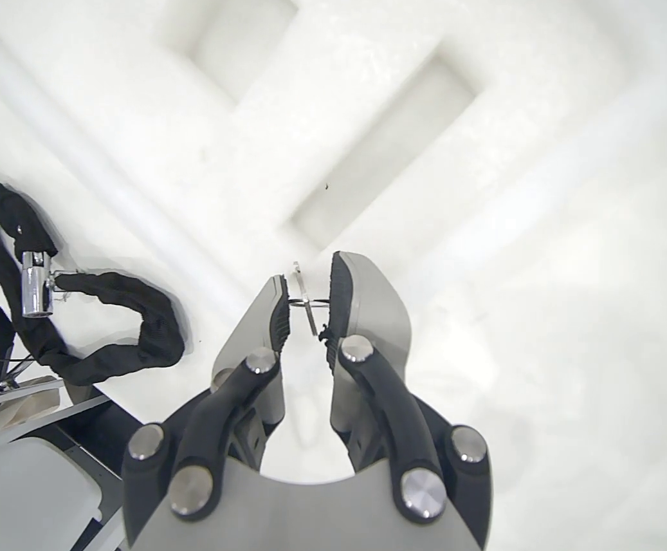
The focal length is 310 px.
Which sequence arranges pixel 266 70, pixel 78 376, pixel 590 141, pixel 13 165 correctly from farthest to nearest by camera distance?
pixel 78 376 → pixel 13 165 → pixel 266 70 → pixel 590 141

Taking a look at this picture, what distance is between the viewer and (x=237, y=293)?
8.29 inches

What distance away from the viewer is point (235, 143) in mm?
178

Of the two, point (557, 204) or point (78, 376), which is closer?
point (557, 204)

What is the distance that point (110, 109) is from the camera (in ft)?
0.60

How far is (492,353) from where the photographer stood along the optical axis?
182mm

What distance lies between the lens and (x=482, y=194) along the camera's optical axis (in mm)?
159

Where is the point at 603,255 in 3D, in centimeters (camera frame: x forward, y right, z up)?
(14.9, 13.2, 1.0)

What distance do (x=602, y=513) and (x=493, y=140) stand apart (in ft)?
0.87

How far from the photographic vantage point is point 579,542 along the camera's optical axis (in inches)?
8.43

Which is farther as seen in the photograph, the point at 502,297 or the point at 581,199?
the point at 502,297

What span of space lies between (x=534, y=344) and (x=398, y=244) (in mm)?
96

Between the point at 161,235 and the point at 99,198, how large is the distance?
0.181 feet

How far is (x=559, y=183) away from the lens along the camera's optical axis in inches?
5.81

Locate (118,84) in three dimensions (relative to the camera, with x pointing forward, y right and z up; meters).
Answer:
(0.178, -0.134, 0.118)

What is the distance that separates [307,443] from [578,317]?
21.0cm

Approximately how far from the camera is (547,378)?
178 millimetres
